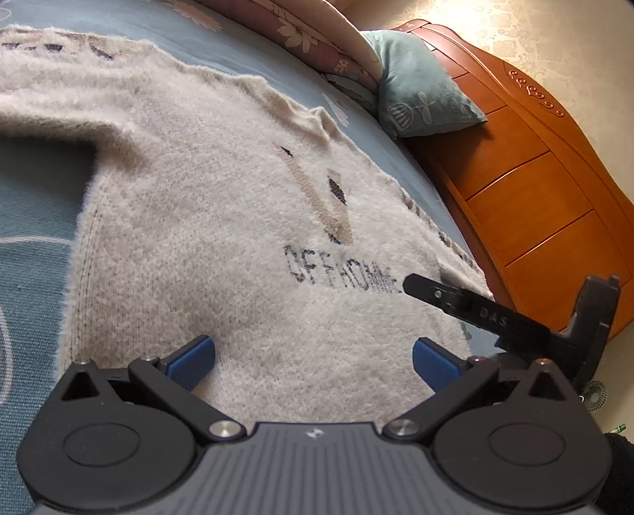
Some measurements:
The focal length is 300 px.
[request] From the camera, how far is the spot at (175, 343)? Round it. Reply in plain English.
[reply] From the look of it, the spot at (175, 343) is 0.13 metres from the camera.
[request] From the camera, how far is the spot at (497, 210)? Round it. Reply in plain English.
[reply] From the look of it, the spot at (497, 210) is 0.84 metres from the camera.
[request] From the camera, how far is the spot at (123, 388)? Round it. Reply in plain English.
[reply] From the look of it, the spot at (123, 388) is 0.08 metres from the camera.
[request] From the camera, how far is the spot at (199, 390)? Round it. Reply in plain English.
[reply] From the look of it, the spot at (199, 390) is 0.12 metres from the camera.
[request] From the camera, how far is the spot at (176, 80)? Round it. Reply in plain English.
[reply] From the look of it, the spot at (176, 80) is 0.25 metres from the camera.
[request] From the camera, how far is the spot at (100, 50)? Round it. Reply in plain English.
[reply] From the look of it, the spot at (100, 50) is 0.18 metres from the camera.
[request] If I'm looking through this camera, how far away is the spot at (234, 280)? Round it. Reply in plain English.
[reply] The z-distance from the camera to the spot at (234, 280) is 0.17 metres.
